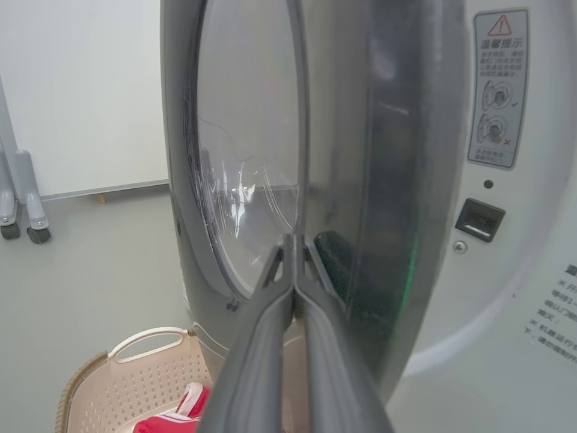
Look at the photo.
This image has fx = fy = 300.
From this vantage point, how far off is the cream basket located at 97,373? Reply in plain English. From the lens, the cream basket located at 97,373 is about 359 mm away.
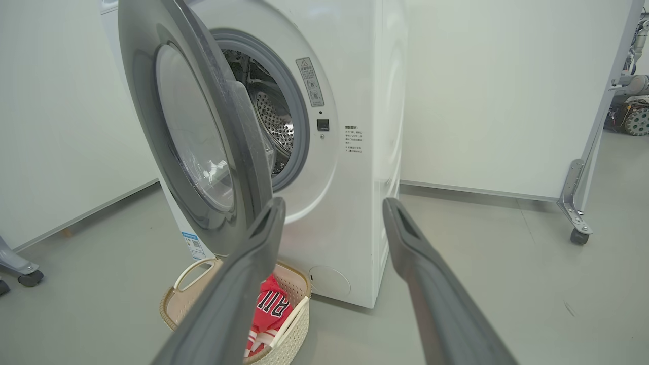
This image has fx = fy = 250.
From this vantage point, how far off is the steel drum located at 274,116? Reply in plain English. From the lens, the steel drum located at 274,116 is about 504 mm away.
